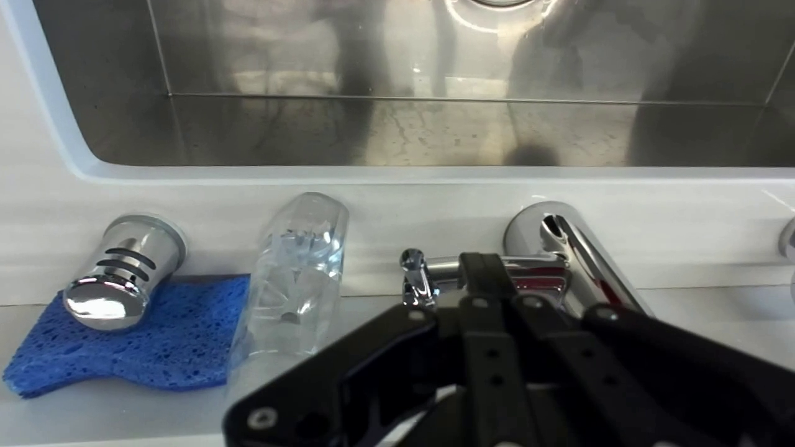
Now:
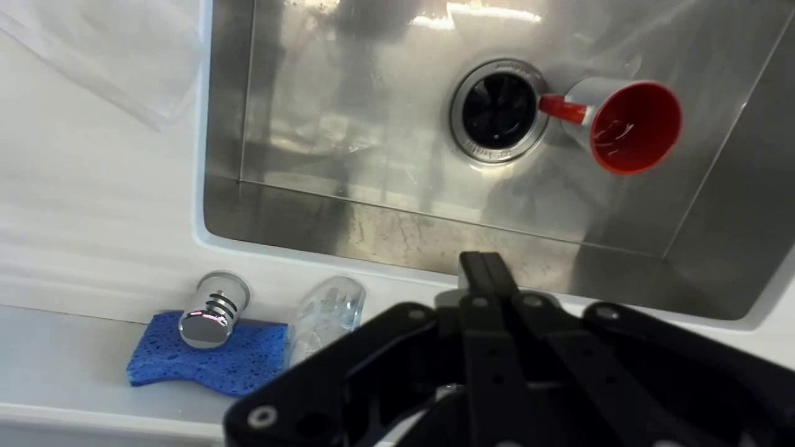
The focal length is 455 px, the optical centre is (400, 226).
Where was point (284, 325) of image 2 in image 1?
[246, 276]
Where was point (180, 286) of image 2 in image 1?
[84, 245]
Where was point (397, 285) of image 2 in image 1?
[393, 192]
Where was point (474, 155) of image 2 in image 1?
[485, 0]
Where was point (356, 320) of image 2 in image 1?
[339, 256]
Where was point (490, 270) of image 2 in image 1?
on the gripper
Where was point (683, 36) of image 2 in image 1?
out of view
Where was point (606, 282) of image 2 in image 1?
[697, 144]
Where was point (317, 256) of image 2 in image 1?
[272, 170]
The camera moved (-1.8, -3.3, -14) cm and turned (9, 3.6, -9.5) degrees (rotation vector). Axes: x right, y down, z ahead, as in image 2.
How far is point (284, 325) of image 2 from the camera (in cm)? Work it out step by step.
Same point in image 1: (246, 276)
Lens distortion: small
Without the rotation = (246, 276) rotated by (-9, -3.6, 9.5) degrees = (196, 322)
Shift in x = 196 - 284 = -88 px
Pixels from centre = 196 - 400 = -204 px
Depth = (focal length · move right - pixels from centre · move ahead) / shift = (455 · (-1.8) - (-204) · (-14)) / (-88) = (-819 - 2856) / (-88) = -3675 / (-88) = 41.8 cm
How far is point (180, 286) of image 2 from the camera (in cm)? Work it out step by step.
Same point in image 1: (84, 245)
Lens distortion: small
Without the rotation = (84, 245) rotated by (-9, -3.6, 9.5) degrees = (31, 261)
Shift in x = 31 - 180 = -149 px
Pixels from centre = 31 - 400 = -369 px
Depth = (focal length · move right - pixels from centre · move ahead) / shift = (455 · (-1.8) - (-369) · (-14)) / (-149) = (-819 - 5166) / (-149) = -5985 / (-149) = 40.2 cm
